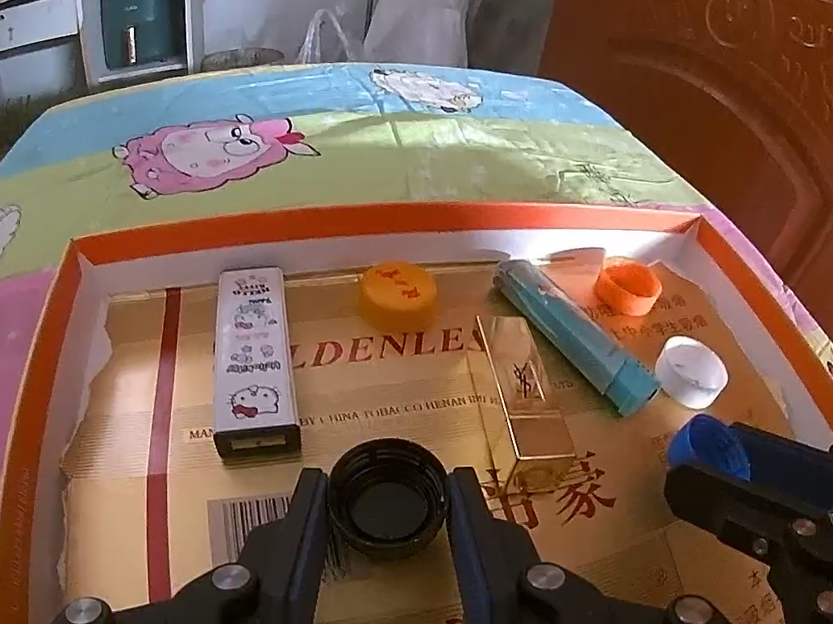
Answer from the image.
Input: If I crop a thin strip at a time from the right side, which of the black bottle cap at [389, 511] or the teal lighter stays in the picture longer?
[A] the black bottle cap [B] the teal lighter
Output: [A] the black bottle cap
Input: For someone facing the camera, would it be right to tell them the teal lighter is on their right compared to the yellow cap at [397, 295]?
[A] yes [B] no
Output: [B] no
